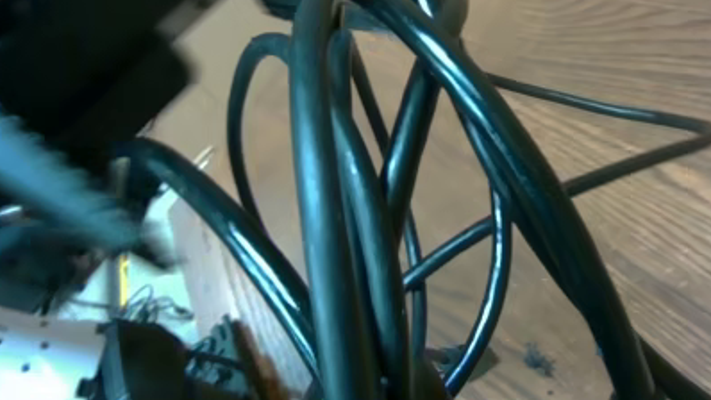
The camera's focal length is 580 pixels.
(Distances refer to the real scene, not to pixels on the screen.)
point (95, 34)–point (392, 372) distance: 13.9 cm.
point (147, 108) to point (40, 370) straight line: 31.3 cm.
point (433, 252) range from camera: 47.3 cm.
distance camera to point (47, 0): 15.4 cm.
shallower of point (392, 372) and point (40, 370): Point (392, 372).
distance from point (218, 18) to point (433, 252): 63.2 cm.
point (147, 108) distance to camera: 18.6 cm.
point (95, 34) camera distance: 16.6 cm.
